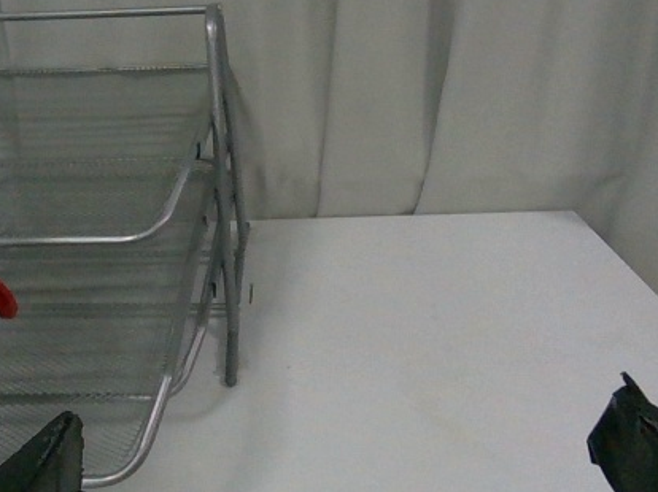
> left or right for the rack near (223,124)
left
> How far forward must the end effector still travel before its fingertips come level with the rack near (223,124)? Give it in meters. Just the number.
0.390
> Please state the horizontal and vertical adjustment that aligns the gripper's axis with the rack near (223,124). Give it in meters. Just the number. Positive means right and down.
(-0.040, 0.071)
